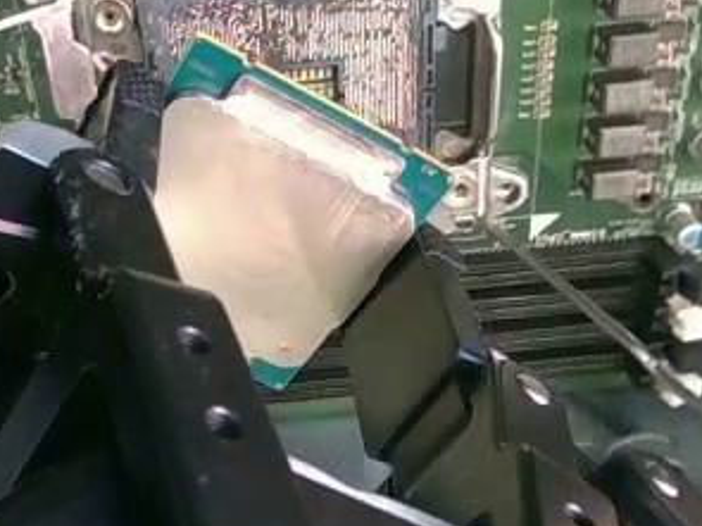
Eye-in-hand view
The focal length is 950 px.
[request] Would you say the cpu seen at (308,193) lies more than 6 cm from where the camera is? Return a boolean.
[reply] true
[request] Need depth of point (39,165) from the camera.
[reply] 11.3 cm
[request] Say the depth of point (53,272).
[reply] 10.1 cm
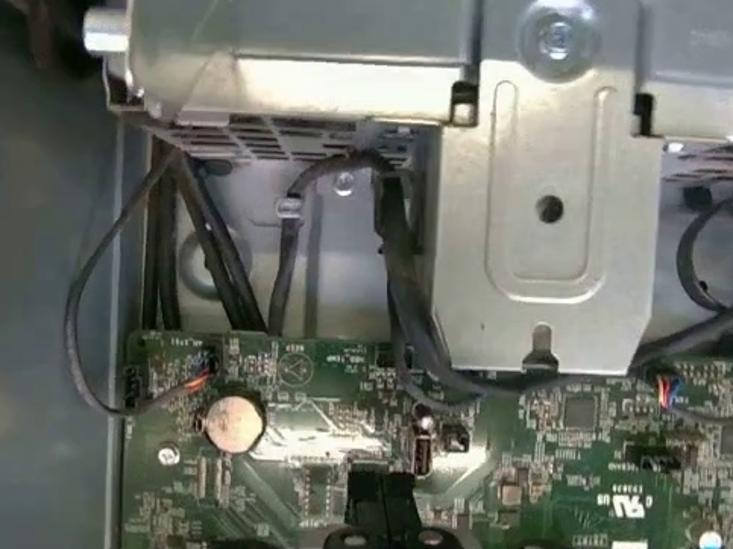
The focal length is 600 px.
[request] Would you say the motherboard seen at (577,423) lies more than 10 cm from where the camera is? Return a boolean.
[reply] true
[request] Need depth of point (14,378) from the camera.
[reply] 14.2 cm
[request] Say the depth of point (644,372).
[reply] 21.8 cm
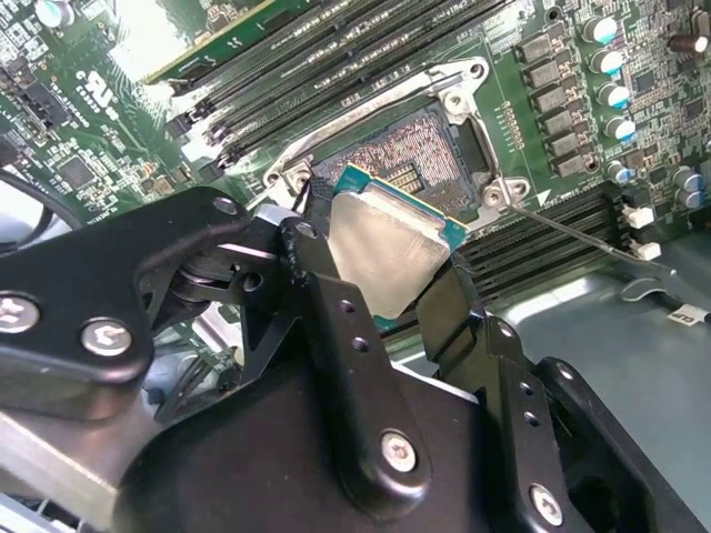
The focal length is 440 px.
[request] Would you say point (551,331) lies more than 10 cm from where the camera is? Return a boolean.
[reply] true
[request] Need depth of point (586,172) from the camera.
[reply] 19.4 cm
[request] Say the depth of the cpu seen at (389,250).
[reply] 14.3 cm
